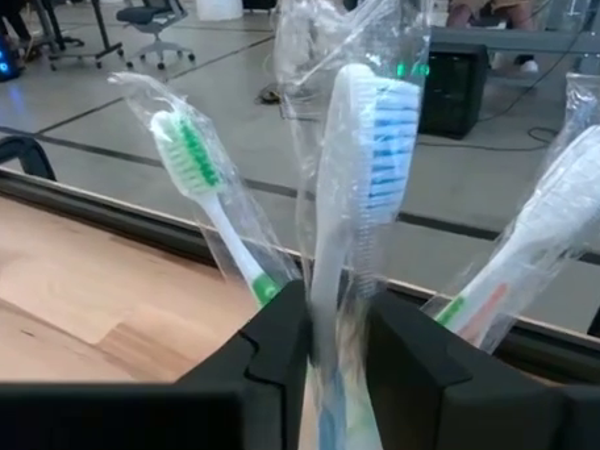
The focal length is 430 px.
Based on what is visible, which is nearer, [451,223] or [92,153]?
[451,223]

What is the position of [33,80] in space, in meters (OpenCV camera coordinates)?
(-2.576, -1.393, 4.057)

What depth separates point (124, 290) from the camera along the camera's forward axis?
0.31 m

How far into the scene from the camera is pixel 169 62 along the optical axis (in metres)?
4.35

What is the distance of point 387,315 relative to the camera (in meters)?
0.08

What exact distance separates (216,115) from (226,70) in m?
1.12

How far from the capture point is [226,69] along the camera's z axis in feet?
13.28

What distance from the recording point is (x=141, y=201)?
7.007ft

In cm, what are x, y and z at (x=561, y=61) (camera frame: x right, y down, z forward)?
(169.8, -106.5, 279.0)

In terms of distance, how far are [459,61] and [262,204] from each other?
1367mm

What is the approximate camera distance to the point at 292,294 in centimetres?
9.5

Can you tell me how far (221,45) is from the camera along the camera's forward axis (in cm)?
483.2

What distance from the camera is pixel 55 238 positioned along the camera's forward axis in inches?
14.62

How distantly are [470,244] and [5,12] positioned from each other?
497.6cm

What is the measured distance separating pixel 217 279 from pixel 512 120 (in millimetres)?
2917

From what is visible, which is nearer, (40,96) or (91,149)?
(91,149)

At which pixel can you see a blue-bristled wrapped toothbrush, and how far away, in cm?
(361,157), 8.7 cm

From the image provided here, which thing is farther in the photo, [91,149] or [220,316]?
[91,149]
